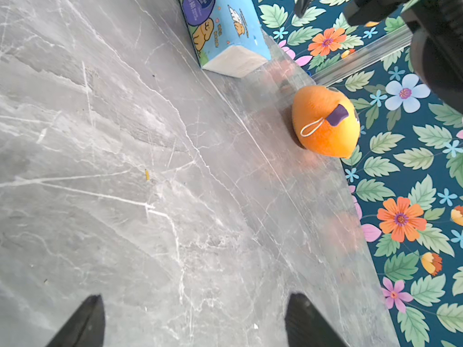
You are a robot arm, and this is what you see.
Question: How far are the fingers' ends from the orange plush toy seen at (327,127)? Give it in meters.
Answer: 0.419 m.

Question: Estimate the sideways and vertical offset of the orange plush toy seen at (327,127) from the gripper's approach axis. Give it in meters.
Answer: It's 0.199 m right and 0.106 m down.

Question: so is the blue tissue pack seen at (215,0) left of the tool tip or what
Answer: no

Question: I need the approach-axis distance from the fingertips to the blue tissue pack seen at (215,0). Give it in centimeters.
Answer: Roughly 31.8 cm ahead of the tips.

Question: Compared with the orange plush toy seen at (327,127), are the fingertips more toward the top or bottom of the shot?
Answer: The fingertips are nearer the bottom of the shot than the orange plush toy seen at (327,127).

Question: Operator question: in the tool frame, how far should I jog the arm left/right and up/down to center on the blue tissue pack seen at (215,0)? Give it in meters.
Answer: Move the gripper 0.023 m right and 0.063 m up.

